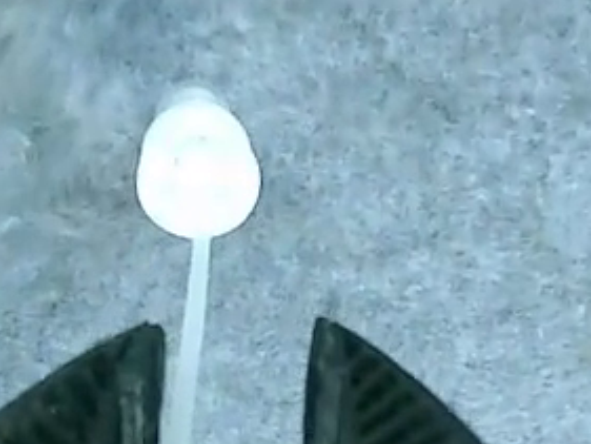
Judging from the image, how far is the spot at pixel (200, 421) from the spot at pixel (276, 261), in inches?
2.0 inches.
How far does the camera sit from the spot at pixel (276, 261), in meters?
0.229 meters.
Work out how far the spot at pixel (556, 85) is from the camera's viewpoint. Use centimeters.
21.2 centimeters.
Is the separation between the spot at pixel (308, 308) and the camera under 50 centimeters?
Yes.
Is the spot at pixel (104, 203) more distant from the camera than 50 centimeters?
No.
